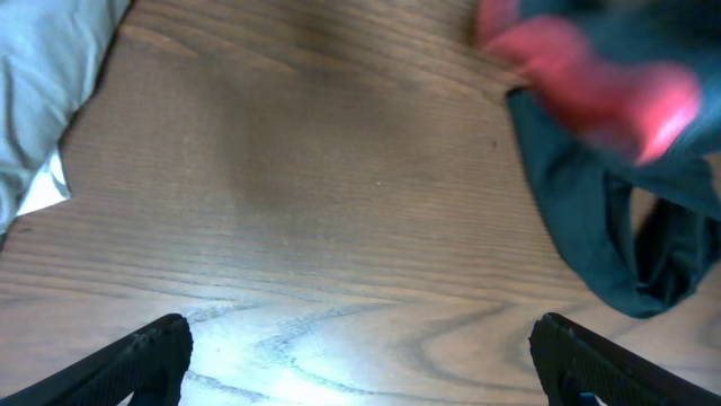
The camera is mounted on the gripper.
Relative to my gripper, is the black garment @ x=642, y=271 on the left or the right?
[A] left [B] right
B
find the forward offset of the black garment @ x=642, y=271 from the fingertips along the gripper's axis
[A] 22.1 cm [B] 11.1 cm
A
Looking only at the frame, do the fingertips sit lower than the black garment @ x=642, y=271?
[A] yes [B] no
A
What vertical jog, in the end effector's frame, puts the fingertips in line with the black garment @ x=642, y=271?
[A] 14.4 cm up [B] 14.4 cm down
B
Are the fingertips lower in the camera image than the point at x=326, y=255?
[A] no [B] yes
B
